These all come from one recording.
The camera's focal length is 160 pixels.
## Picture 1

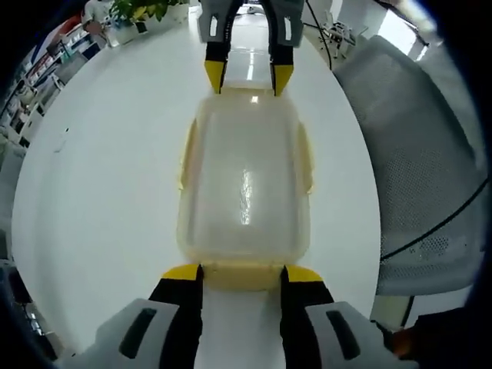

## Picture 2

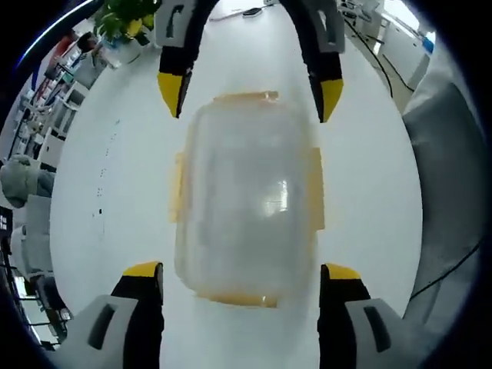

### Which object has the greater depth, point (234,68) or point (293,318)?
When point (234,68) and point (293,318) are compared by camera distance, the farther is point (234,68).

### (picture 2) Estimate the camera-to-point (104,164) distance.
Point (104,164) lies at roughly 25.5 cm from the camera.

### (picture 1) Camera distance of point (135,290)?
The camera is separated from point (135,290) by 11.7 cm.

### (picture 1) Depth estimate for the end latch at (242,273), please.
The end latch at (242,273) has a depth from the camera of 11.2 cm.

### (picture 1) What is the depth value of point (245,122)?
Point (245,122) has a depth from the camera of 18.1 cm.

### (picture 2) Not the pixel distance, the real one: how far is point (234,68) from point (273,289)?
The 3D distance between point (234,68) and point (273,289) comes to 35.5 cm.

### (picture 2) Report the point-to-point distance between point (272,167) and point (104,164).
The straight-line distance between point (272,167) and point (104,164) is 34.4 cm.

